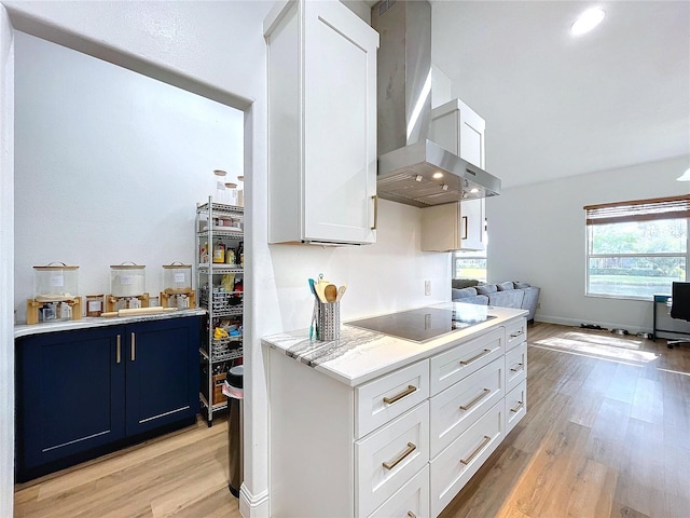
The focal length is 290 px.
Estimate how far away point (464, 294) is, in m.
4.025
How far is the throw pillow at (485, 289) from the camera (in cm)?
444.3
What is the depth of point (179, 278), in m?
2.455
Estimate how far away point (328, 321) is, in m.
1.353
